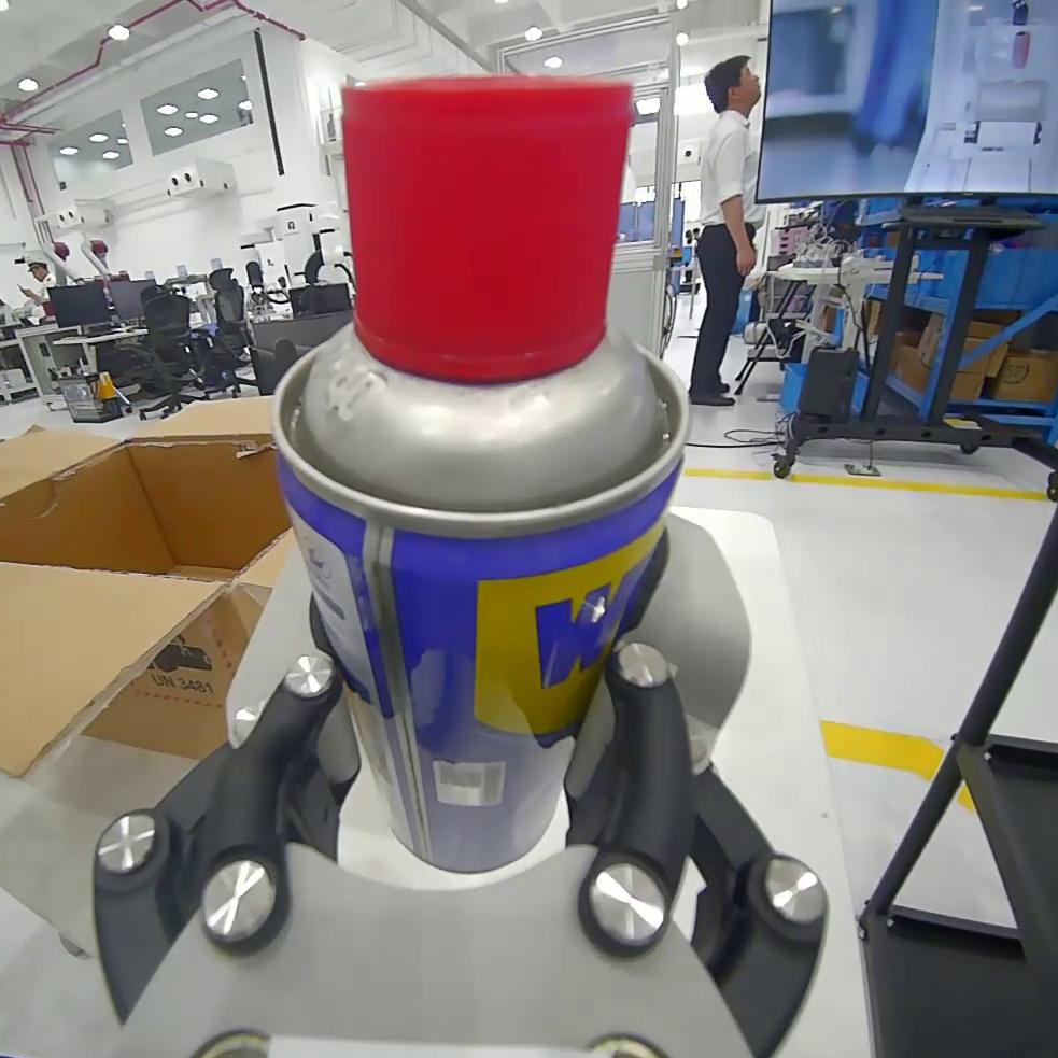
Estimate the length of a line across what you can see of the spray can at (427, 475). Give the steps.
Physical size ≈ 5.6 cm
Opposite edges: (280, 475), (677, 475)
Apparent size = 677 - 280 = 397 px
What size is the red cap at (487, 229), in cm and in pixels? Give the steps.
Physical size ≈ 3.2 cm
Opposite edges: (351, 229), (616, 229)
Apparent size = 616 - 351 = 265 px
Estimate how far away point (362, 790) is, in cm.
33.6
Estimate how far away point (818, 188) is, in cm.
183.9
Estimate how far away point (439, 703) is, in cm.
8.8
